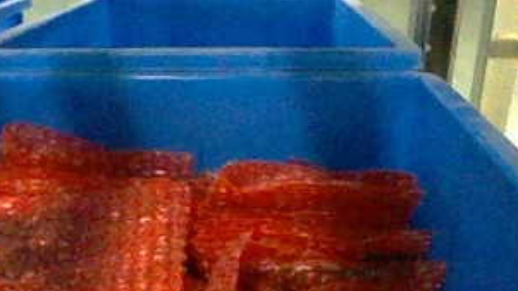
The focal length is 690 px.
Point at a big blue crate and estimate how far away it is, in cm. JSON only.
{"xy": [205, 31], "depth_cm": 93.6}
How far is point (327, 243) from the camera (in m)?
0.42
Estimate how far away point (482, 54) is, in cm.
77.6
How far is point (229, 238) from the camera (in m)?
0.41
